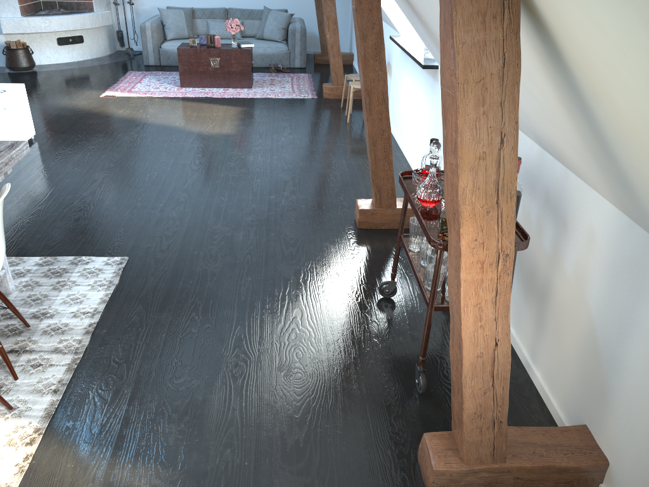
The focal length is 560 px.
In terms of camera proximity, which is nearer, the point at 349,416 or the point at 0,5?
the point at 349,416

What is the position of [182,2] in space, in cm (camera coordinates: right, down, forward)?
(-232, -394, 921)

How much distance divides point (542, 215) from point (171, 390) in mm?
1771

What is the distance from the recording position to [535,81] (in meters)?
1.73

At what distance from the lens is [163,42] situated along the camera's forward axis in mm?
8503

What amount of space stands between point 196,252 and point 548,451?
2.28 metres

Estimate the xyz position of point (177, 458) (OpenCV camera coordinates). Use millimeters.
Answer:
(-550, 803, 2096)

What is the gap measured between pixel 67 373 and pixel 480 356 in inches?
70.9

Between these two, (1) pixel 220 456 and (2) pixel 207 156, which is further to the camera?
(2) pixel 207 156

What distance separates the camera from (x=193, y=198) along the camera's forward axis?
4.19m

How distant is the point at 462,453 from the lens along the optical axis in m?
1.92

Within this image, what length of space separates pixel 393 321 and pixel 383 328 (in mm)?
77

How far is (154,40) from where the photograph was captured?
8.24 meters

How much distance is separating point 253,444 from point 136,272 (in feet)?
4.87

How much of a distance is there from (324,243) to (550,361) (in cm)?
164

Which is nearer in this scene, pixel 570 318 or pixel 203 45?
pixel 570 318

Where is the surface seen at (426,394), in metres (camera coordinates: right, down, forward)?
(0.44, 0.65, 2.43)

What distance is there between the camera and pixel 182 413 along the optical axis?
230 cm

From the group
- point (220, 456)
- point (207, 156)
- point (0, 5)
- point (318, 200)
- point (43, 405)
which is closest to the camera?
point (220, 456)

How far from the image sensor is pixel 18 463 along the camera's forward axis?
6.73 ft

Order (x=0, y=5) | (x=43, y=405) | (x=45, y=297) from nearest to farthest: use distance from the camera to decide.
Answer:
(x=43, y=405) < (x=45, y=297) < (x=0, y=5)

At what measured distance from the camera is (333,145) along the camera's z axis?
5.37 metres

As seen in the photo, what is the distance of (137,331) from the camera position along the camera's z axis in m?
2.76
